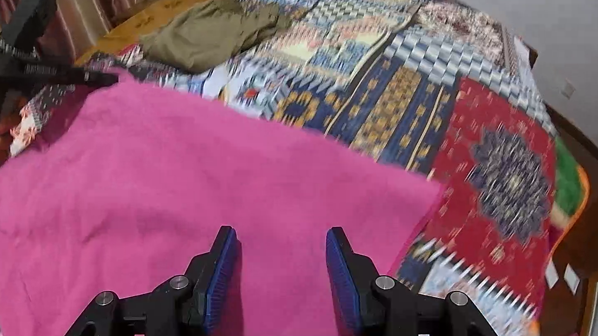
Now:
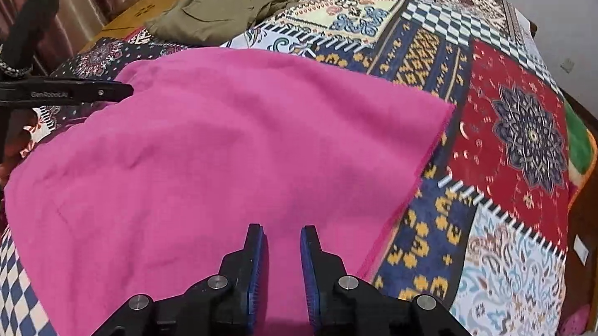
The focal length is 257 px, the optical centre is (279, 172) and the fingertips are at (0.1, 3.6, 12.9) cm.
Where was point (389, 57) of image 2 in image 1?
[361, 98]
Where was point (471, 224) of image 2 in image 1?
[424, 280]
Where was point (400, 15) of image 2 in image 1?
[382, 51]
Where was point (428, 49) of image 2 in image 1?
[406, 89]
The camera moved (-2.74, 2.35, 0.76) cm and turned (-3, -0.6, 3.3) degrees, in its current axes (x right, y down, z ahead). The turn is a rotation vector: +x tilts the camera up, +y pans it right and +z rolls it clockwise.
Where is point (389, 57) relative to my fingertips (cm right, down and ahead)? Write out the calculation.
In image 1: (361, 98)
Lens distortion: too large to triangulate
Depth by eye ~ 19.9 cm
Right of the camera ~ 9.8 cm
Down from the camera ~ -10.3 cm
Offset = (right, down, depth) - fingertips = (9.8, -10.3, 19.9) - (0.1, 3.6, 12.9) = (9.7, -13.9, 7.0) cm
Would closing now pinch that exact spot? no
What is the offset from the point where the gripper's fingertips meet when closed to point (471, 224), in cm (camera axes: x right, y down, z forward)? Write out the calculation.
In image 1: (424, 280)
Lens distortion: too large to triangulate
Depth by eye ~ 13.4 cm
Right of the camera ~ 12.9 cm
Down from the camera ~ 3.5 cm
Offset = (right, down, depth) - fingertips = (12.9, 3.5, 13.4) - (0.1, 3.6, 12.9) = (12.8, -0.1, 0.5) cm
Would closing now pinch that exact spot? no
